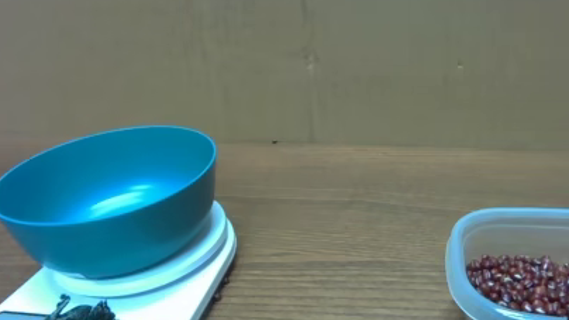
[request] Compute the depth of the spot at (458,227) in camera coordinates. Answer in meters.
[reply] 0.306
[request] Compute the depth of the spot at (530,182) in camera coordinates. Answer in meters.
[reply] 0.492
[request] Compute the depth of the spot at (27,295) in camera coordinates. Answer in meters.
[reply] 0.380
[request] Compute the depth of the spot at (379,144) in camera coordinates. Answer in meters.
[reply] 0.622
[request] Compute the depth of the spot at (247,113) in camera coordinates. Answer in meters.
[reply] 0.663
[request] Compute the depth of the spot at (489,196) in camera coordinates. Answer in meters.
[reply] 0.477
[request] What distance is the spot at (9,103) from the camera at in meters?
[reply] 0.781
